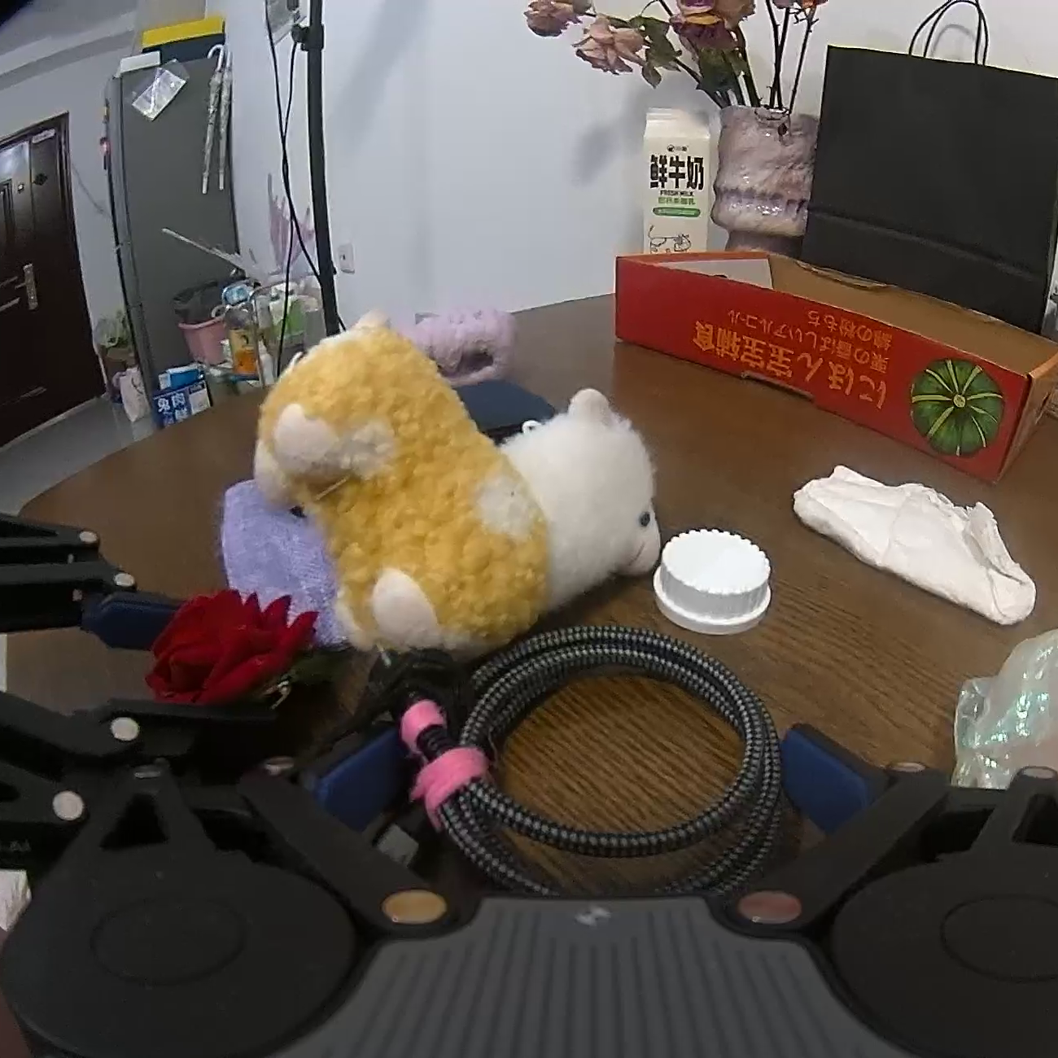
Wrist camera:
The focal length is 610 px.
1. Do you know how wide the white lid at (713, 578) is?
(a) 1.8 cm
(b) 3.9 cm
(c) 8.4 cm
b
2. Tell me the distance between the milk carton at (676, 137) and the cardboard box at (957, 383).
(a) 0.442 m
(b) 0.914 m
a
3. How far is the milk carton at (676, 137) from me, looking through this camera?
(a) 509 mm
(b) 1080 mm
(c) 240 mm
a
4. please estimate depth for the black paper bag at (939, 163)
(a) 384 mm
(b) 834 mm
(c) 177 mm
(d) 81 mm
a
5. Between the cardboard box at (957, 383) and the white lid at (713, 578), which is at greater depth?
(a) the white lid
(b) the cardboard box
b
